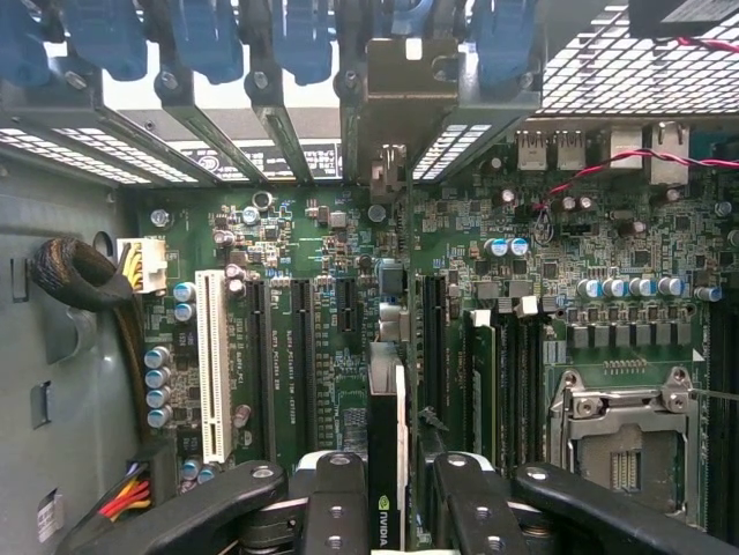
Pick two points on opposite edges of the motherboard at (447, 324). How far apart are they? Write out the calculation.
True size ≈ 27.6 cm
Endpoints: (145, 304), (709, 342)
Size in pixels = sqrt((709 - 145)^2 + (342 - 304)^2) = 565 px
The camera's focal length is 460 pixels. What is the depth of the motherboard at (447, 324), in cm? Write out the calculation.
Distance = focal length * true size / size in pixels = 460 * 27.6 / 565 = 22.5 cm
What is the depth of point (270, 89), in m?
0.103
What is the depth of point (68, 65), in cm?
9.9
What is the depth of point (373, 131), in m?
0.121
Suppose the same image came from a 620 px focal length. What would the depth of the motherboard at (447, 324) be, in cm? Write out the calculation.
Distance = focal length * true size / size in pixels = 620 * 27.6 / 565 = 30.3 cm
